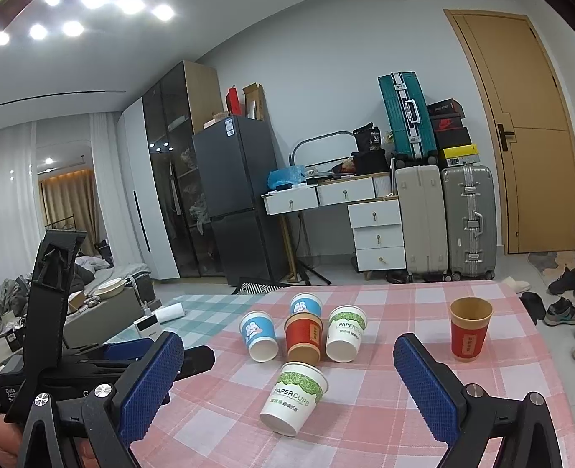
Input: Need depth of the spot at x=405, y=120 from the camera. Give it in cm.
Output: approximately 145.2 centimetres
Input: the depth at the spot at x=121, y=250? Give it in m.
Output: approximately 2.825 metres
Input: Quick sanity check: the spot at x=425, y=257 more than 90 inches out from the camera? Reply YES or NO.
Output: NO
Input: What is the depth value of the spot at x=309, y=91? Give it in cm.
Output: approximately 212.6 centimetres
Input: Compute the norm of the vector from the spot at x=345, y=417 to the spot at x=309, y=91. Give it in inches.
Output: approximately 95.8 inches
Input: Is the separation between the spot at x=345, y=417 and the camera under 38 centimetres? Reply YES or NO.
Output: YES
